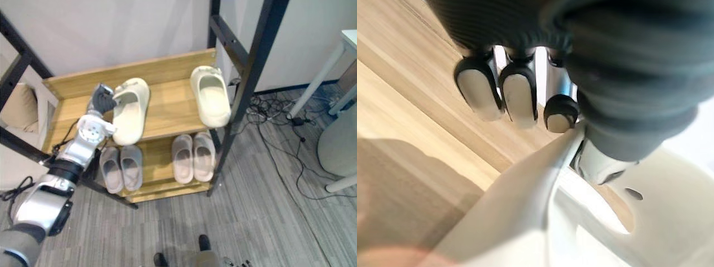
Out of the spot at <500, 177> and the slipper at <638, 234>, which one is the farther away?

slipper at <638, 234>

Which is farther from the spot the photo was taken from, the spot at <680, 245> or the spot at <378, 212>?

spot at <680, 245>

How far is the slipper at <638, 234> located from the spot at <500, 1> in inches? Leave out the unit.

7.0

camera distance: the spot at <494, 181> less than the spot at <500, 1>? Write 1 for yes and 0 for no.

0

how far apart the spot at <440, 139> and the spot at <378, 212>
[inches] Leave out the unit.

1.6

If I'm looking through this camera, how far away is the spot at <440, 139> in inches? Leave out the unit.

4.1

Work out how far the spot at <494, 181> is from the spot at <522, 157>. [inches] Leave out the unit.

0.8

